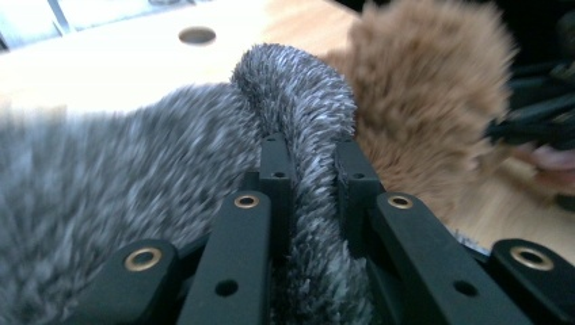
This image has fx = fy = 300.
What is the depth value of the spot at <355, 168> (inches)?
The depth is 3.3 in.
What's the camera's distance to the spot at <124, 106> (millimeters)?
I'd estimate 294 mm.
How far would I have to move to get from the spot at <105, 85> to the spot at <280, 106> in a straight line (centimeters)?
About 28.4 cm apart.
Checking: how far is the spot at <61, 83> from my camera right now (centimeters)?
Roughly 30.7 cm.
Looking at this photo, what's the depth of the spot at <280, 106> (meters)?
Maybe 0.111 m.
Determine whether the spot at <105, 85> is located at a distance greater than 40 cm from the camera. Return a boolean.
False
